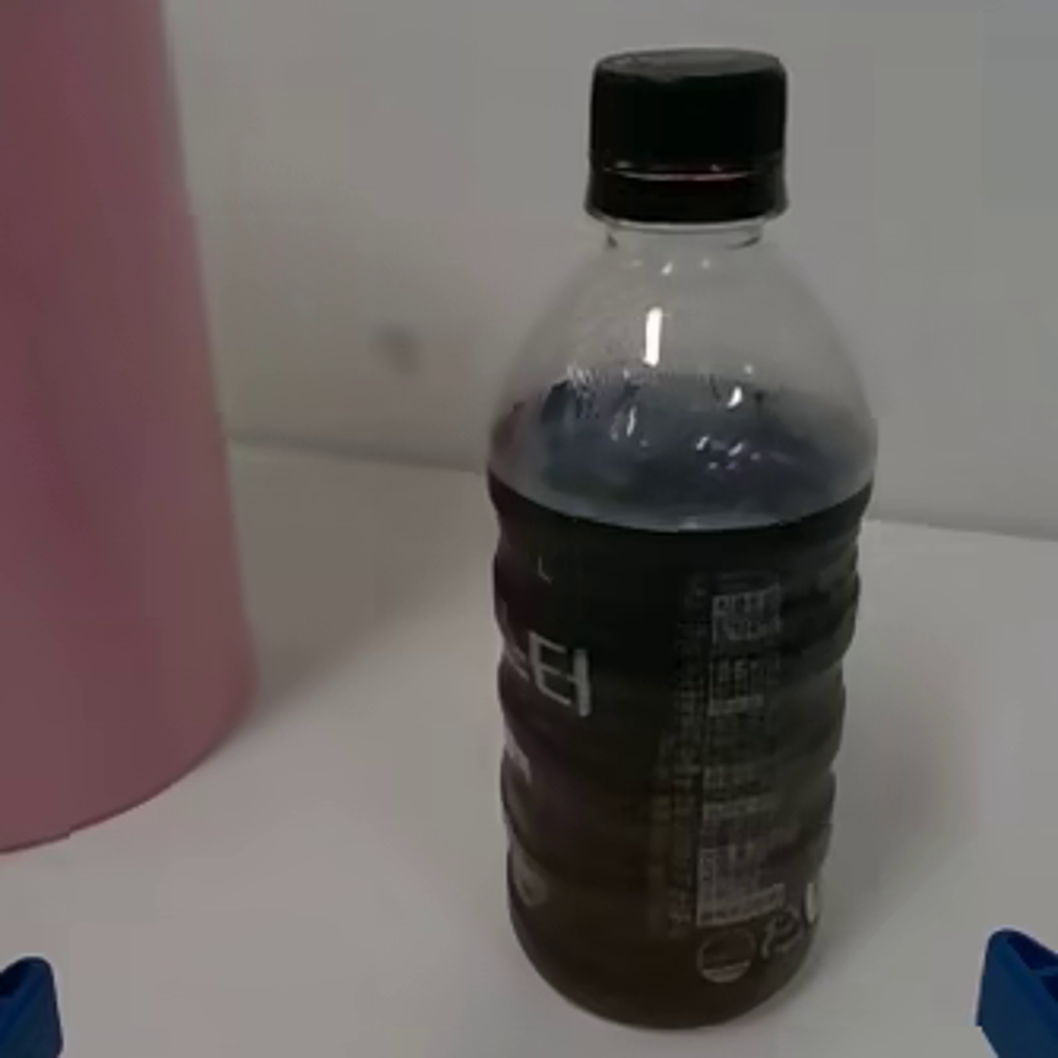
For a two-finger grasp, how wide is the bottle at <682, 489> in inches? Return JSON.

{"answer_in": 2.4}

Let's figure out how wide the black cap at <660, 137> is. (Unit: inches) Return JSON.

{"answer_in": 1.2}

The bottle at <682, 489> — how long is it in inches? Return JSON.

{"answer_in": 7.2}

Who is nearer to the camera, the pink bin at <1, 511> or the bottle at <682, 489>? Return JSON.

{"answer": "bottle"}

